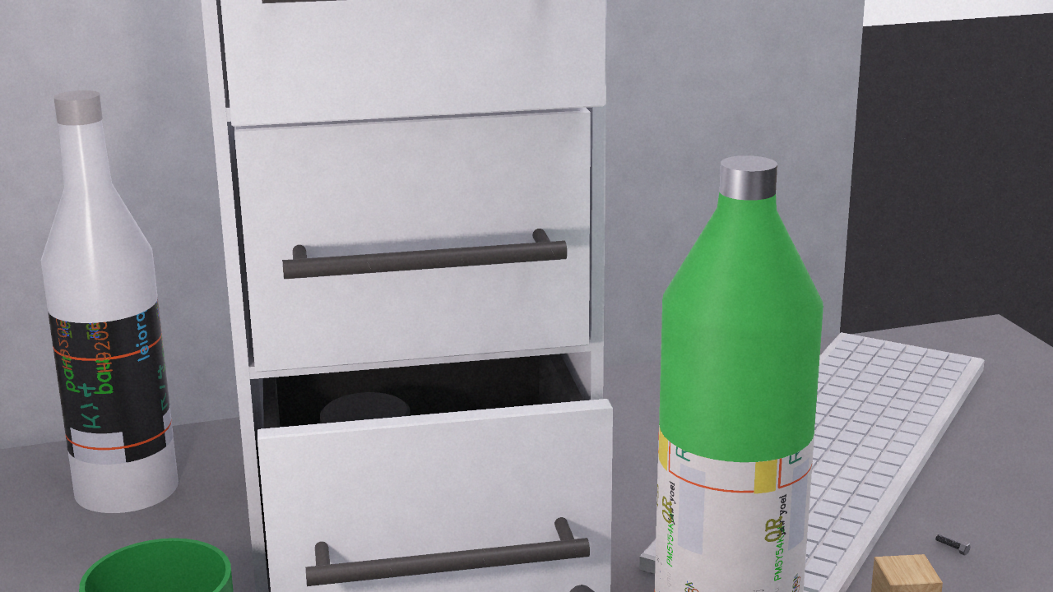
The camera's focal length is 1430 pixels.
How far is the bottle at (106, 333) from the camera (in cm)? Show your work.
Real size ≈ 30.6 cm
Opposite edges: (76, 90), (128, 511)
Apparent size = √((128 - 76)² + (511 - 90)²) = 424 px
Distance from the camera = focal length · real size / apparent size = 1430 · 30.6 / 424 = 103.2 cm
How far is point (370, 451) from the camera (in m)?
0.82
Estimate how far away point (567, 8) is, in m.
0.77
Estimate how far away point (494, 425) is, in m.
0.83
